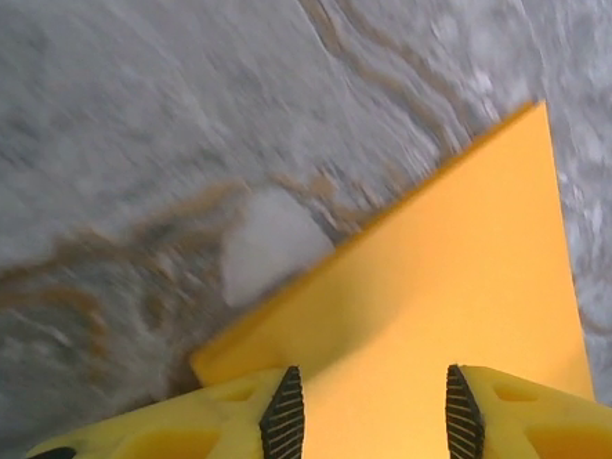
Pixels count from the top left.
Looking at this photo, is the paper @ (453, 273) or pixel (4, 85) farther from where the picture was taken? Of the paper @ (453, 273) and pixel (4, 85), the camera is farther from the paper @ (453, 273).
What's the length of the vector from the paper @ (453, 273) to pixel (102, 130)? As the crow flies, the paper @ (453, 273) to pixel (102, 130) is 7.7 cm.
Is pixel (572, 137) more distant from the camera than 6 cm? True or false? true
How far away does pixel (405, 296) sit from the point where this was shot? By my estimate, pixel (405, 296) is 11.0 cm from the camera.
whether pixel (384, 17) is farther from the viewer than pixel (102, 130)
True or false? true
